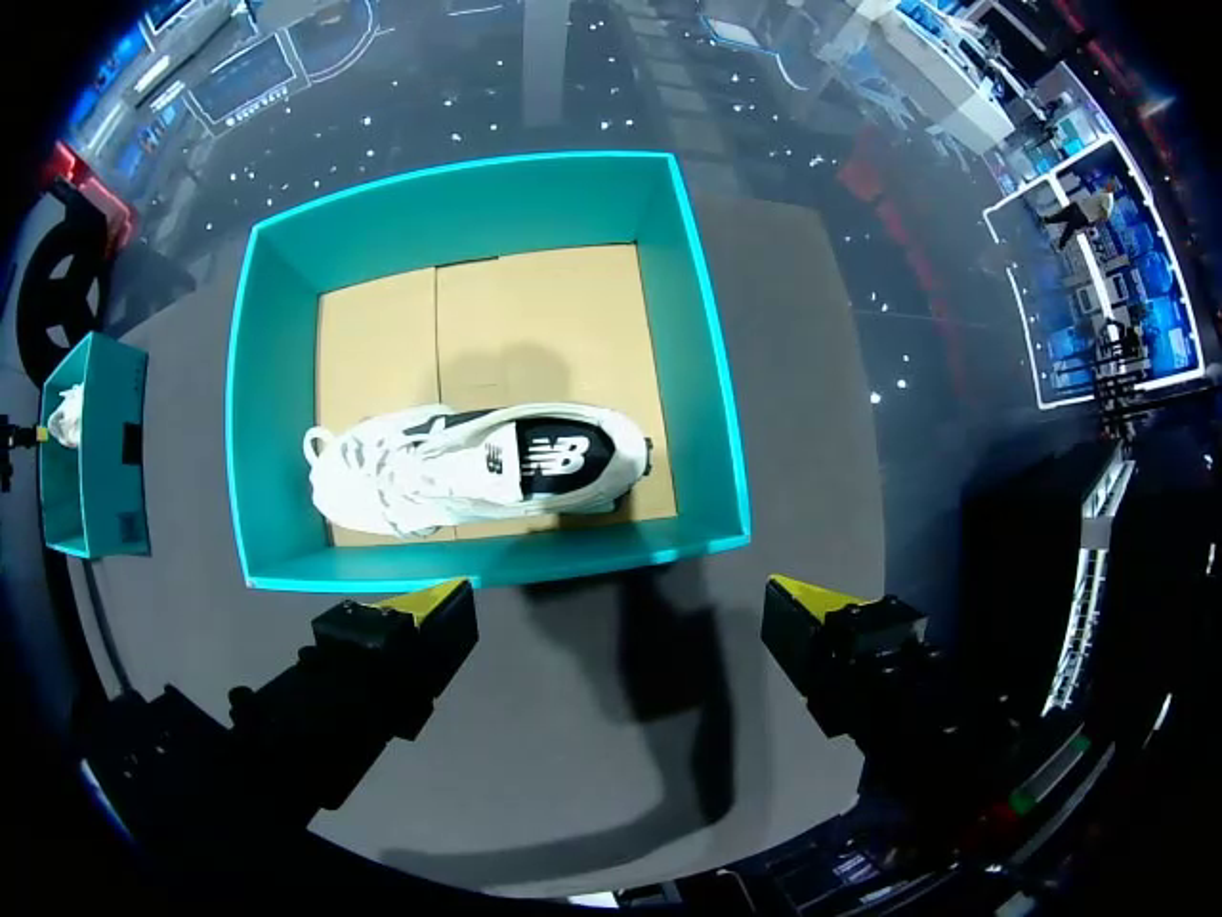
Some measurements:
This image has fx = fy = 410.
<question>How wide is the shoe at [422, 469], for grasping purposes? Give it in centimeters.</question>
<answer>7.4 cm</answer>
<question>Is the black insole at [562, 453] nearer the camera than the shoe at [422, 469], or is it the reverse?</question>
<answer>the shoe</answer>
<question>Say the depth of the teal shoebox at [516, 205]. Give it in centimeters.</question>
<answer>29.9 cm</answer>
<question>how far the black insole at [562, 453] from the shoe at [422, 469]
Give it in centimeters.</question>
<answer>10.8 cm</answer>
